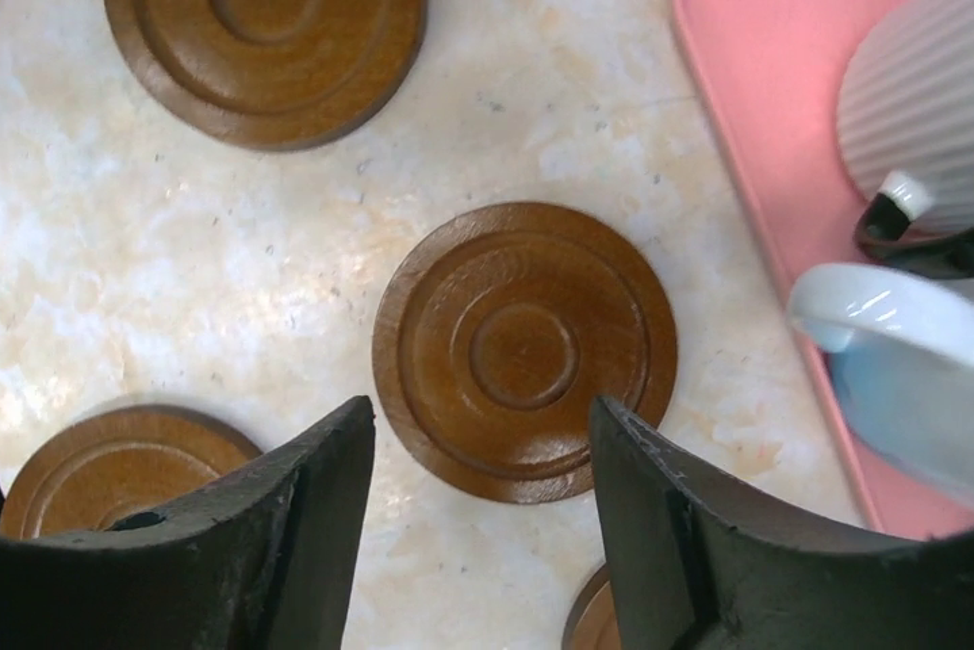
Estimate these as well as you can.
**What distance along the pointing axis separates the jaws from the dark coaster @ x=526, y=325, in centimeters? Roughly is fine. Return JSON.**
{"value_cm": 6}

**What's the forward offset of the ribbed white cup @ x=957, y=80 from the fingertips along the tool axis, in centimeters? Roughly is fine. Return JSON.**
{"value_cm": 7}

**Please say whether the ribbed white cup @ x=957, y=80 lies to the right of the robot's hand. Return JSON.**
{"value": true}

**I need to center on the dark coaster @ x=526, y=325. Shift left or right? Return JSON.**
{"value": "right"}

